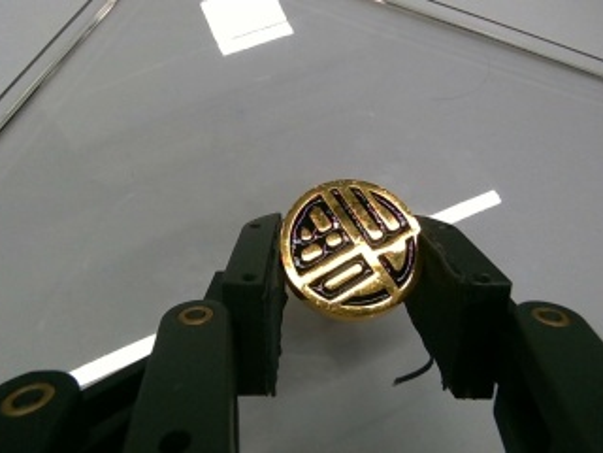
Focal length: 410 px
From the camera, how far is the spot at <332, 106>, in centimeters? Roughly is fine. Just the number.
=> 15
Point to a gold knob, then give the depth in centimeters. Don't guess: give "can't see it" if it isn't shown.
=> <351, 250>, 9cm
